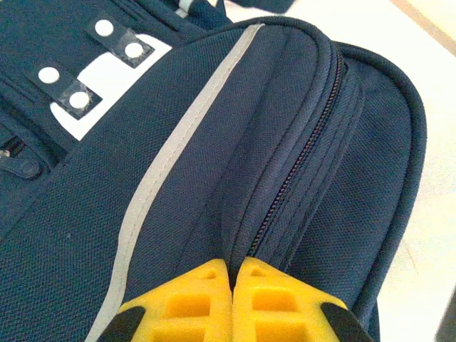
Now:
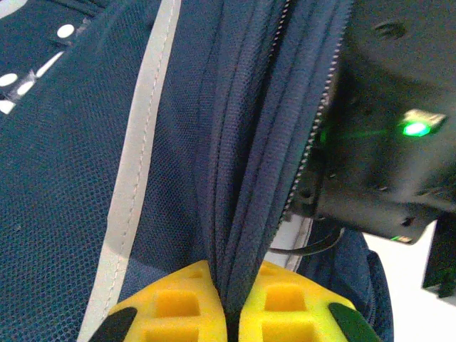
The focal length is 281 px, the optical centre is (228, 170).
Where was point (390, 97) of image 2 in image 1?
moved
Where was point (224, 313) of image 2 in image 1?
on the gripper
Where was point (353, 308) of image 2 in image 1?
on the gripper
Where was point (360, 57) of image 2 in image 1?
moved
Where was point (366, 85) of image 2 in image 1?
moved
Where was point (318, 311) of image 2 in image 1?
on the gripper
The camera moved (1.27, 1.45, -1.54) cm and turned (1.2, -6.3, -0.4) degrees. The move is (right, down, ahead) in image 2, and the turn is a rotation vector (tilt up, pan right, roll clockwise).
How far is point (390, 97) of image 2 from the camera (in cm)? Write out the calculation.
Same point in image 1: it moved, so can't triangulate
Depth by eye ≈ 6.2 cm
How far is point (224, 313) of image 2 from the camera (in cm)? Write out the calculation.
Same point in image 1: it moves with the camera, so can't triangulate
Depth by eye ≈ 6.1 cm
